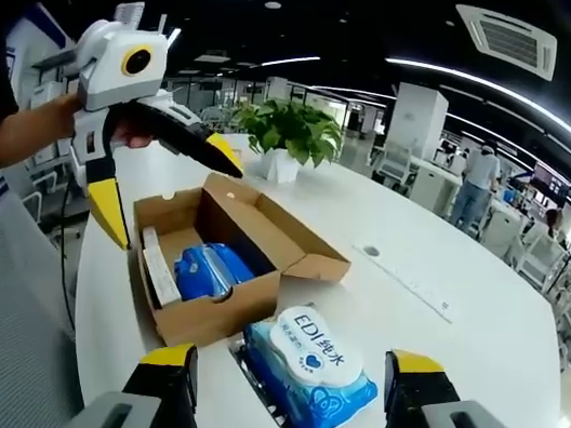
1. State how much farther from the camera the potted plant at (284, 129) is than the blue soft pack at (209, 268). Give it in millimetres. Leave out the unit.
410
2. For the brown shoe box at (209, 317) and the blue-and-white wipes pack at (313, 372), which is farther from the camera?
brown shoe box
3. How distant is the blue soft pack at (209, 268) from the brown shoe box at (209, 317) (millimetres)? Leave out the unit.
78
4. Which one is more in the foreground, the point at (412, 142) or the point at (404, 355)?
point at (404, 355)
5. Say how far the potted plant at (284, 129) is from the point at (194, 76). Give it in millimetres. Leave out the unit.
6476
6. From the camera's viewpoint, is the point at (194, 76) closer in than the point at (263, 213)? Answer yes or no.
No.
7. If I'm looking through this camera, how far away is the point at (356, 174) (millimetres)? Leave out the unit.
1149
